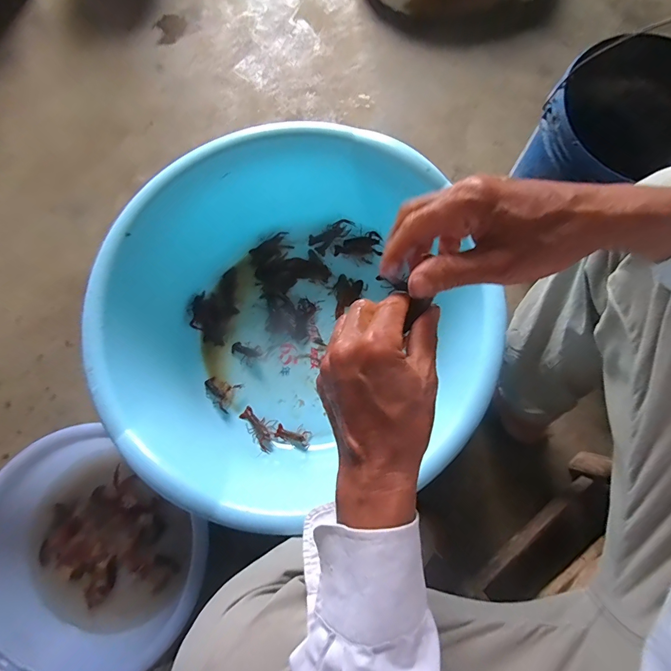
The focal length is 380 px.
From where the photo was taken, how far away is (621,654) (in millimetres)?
293

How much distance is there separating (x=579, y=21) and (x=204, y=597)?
1.33 meters

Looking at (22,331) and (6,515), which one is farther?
(22,331)

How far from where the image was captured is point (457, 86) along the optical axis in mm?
788

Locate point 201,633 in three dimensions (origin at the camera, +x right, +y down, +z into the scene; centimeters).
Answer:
(-9.3, 20.6, 26.5)

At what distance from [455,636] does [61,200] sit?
0.95 metres

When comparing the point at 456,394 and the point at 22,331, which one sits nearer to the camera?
the point at 456,394

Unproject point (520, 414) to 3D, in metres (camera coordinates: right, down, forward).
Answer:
(0.290, 0.123, 0.583)

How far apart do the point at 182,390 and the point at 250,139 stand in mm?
408

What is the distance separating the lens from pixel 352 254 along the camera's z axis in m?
0.73

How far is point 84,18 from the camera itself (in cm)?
83.6

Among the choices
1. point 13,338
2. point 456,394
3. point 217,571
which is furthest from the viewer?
point 13,338

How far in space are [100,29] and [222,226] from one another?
1.993 feet

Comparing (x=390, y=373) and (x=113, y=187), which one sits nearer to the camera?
(x=390, y=373)

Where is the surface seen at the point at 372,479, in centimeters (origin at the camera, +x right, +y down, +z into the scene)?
(2.3, 8.9, 23.3)

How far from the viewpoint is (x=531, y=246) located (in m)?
0.22

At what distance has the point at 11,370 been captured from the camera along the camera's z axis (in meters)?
0.72

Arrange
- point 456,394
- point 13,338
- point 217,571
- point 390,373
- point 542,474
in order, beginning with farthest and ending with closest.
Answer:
point 13,338 > point 542,474 > point 217,571 > point 456,394 > point 390,373

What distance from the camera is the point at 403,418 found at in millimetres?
231

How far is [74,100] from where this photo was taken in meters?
0.81

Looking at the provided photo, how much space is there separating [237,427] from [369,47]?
0.84 m

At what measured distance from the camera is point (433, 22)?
81.2 centimetres

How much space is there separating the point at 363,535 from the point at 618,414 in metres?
0.29
